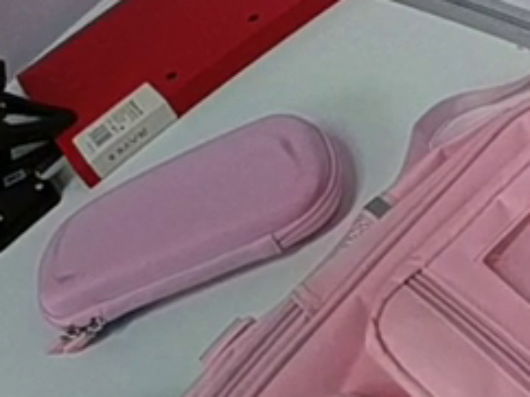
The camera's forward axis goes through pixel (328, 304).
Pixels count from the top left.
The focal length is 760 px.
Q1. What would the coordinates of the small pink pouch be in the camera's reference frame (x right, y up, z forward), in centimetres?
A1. [-5.0, 6.9, 47.1]

